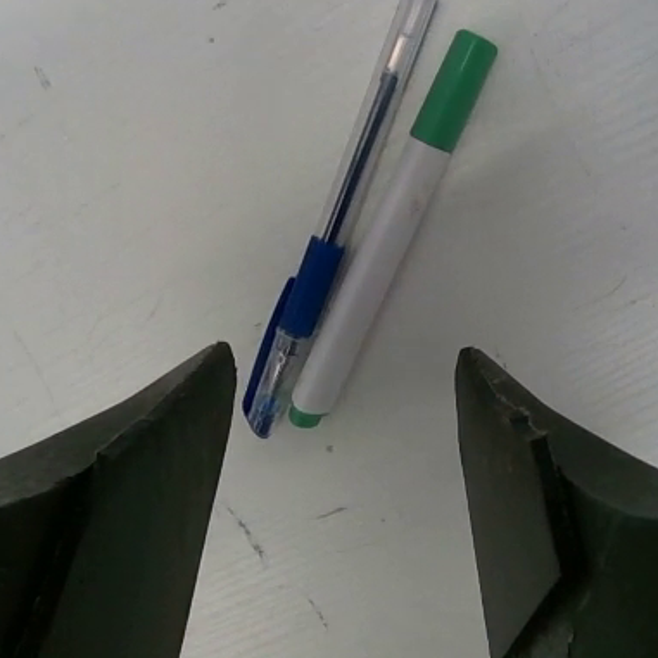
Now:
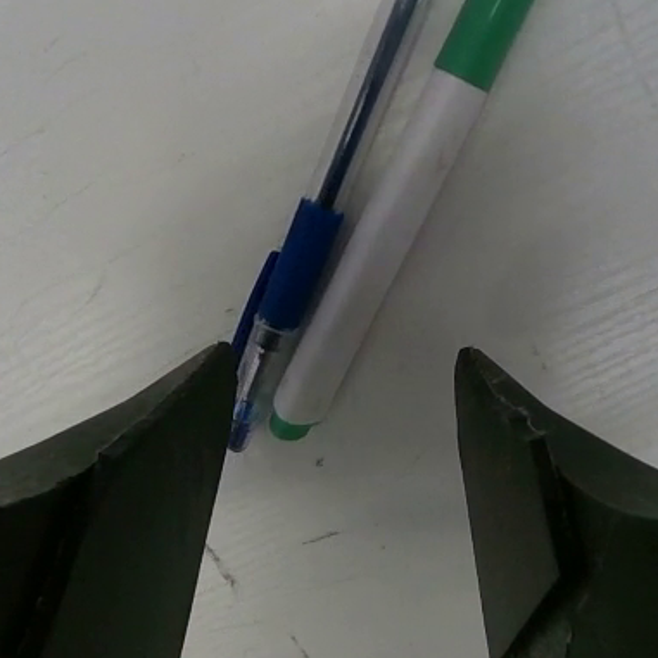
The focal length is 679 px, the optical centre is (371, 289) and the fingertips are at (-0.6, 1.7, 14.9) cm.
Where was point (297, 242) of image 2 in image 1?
[309, 270]
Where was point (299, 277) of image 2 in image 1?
[311, 296]
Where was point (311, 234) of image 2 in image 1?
[319, 263]
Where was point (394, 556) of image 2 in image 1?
[394, 528]
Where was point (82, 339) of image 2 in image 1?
[142, 350]
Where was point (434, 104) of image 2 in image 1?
[408, 163]
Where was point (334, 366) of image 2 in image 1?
[339, 366]
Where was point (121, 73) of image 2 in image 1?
[176, 144]
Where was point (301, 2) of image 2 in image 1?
[310, 89]
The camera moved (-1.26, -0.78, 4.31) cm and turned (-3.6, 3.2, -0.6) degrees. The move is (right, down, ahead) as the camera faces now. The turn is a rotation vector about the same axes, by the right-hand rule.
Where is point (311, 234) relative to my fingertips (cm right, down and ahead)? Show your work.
Same point in image 1: (319, 263)
Lens distortion: small
Without the rotation = (319, 263) rotated by (3.6, -3.2, 0.6) degrees = (281, 219)
Parallax in x = 281 - 311 = -30 px
Pixels from centre = 281 - 371 = -90 px
Depth = (focal length * move right - pixels from centre * move ahead) / parallax = (679 * (-1.26) - (-90) * 4.31) / (-30) = (-855.54 - (-387.9)) / (-30) = -467.64 / (-30) = 15.6 cm
Right of the camera = (x - centre x) * depth / focal length = (311 - 371) * 15.6 / 679 = -1.4 cm
Down from the camera = (y - centre y) * depth / focal length = (234 - 289) * 15.6 / 679 = -1.3 cm
Offset = (right, down, depth) - fingertips = (-1.4, -1.3, 15.6) - (-0.6, 1.7, 14.9) = (-0.8, -3.0, 0.7) cm
Between the fingers? no
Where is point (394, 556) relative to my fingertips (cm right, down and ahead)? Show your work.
Same point in image 1: (394, 528)
Lens distortion: small
Without the rotation = (394, 528) rotated by (3.6, -3.2, 0.6) degrees = (354, 481)
Parallax in y = 481 - 556 = -75 px
Pixels from centre = 481 - 289 = 192 px
Depth = (focal length * move down - pixels from centre * move ahead) / parallax = (679 * (-0.78) - 192 * 4.31) / (-75) = (-529.62 - 827.52) / (-75) = -1357.14 / (-75) = 18.1 cm
Right of the camera = (x - centre x) * depth / focal length = (394 - 371) * 18.1 / 679 = 0.6 cm
Down from the camera = (y - centre y) * depth / focal length = (556 - 289) * 18.1 / 679 = 7.1 cm
Offset = (right, down, depth) - fingertips = (0.6, 7.1, 18.1) - (-0.6, 1.7, 14.9) = (1.2, 5.4, 3.2) cm
Between the fingers? no
